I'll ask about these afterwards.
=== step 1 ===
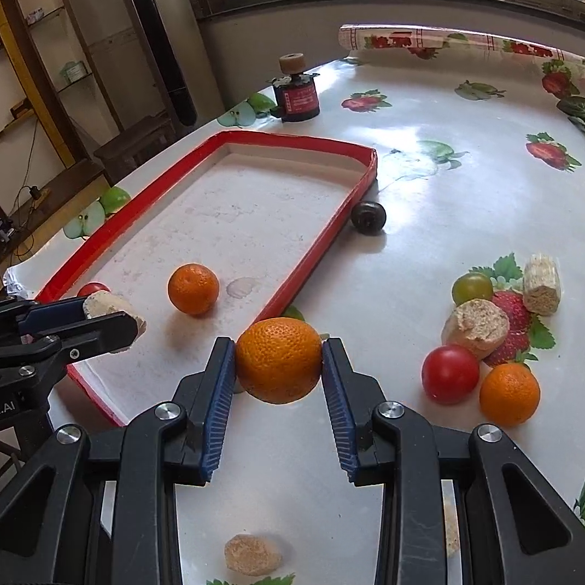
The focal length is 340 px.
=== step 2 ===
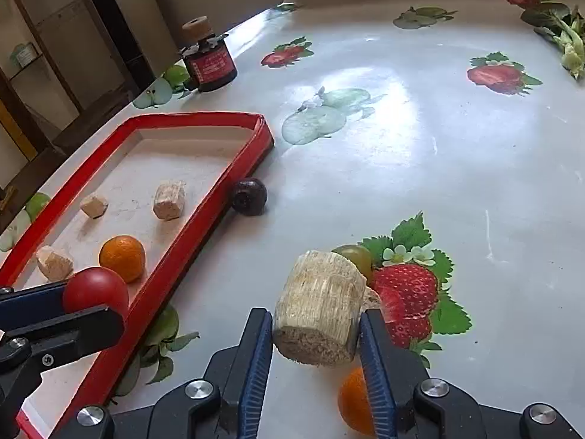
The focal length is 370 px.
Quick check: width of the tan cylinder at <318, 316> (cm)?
About 2.8 centimetres.
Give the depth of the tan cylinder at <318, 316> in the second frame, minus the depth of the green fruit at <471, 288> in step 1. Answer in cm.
-6.9 centimetres.
